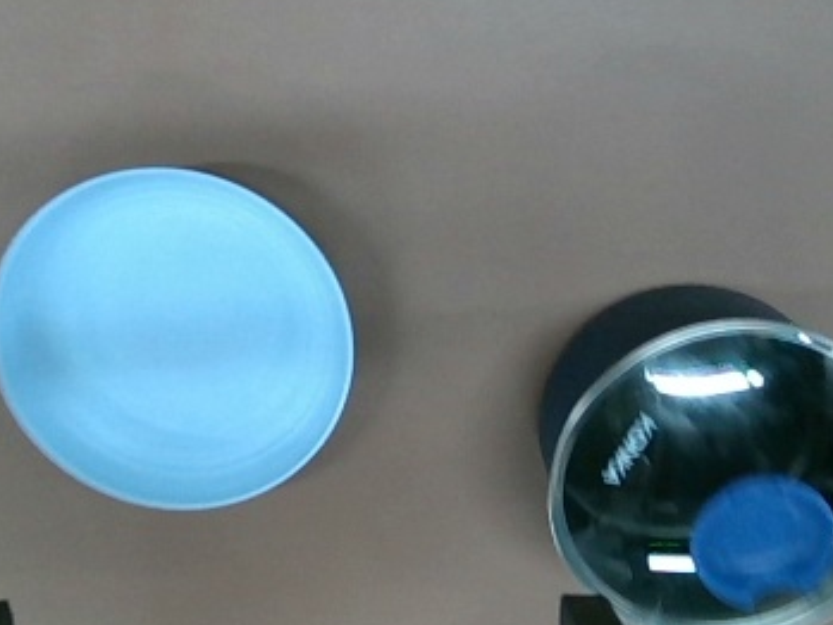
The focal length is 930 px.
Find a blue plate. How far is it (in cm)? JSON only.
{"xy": [170, 337], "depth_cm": 51.9}
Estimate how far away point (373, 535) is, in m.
0.54
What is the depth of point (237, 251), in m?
0.50
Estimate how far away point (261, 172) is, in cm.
49.4
